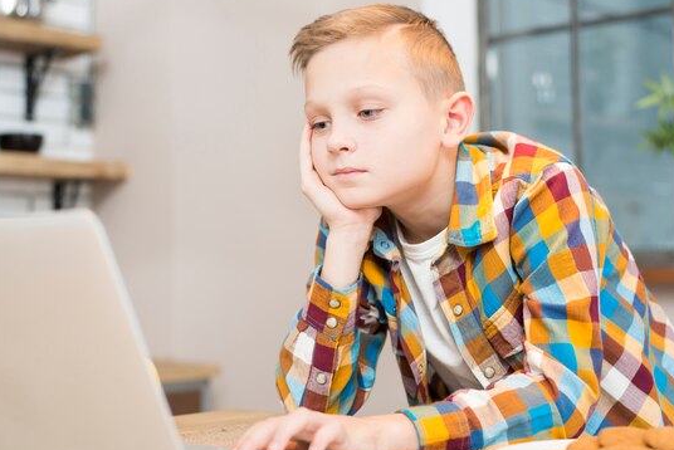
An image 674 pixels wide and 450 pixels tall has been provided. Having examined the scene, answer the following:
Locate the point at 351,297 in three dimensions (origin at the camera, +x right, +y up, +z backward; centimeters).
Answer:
(2, -10, -136)

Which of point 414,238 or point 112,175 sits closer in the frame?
point 414,238

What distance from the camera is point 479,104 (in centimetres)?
335

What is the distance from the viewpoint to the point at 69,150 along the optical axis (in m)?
3.46

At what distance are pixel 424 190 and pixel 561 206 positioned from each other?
21 centimetres

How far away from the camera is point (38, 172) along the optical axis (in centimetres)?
315

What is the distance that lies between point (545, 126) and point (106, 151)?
1484 mm

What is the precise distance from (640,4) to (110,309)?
263cm

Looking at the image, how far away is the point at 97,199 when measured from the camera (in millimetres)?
3515

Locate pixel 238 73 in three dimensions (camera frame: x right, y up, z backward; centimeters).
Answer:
(-33, 51, -341)

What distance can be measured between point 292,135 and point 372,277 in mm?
2084

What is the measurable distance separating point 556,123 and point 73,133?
5.34 feet

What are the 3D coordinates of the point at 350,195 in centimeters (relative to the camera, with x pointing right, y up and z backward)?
(2, 4, -133)

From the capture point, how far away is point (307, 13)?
11.8ft

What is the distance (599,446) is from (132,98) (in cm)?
274

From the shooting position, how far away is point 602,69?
3.09 m

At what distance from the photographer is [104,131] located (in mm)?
3477

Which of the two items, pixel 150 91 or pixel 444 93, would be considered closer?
pixel 444 93

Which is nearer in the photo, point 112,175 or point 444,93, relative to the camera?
point 444,93

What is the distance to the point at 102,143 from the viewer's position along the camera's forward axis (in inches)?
137

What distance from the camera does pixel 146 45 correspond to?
3.32 m
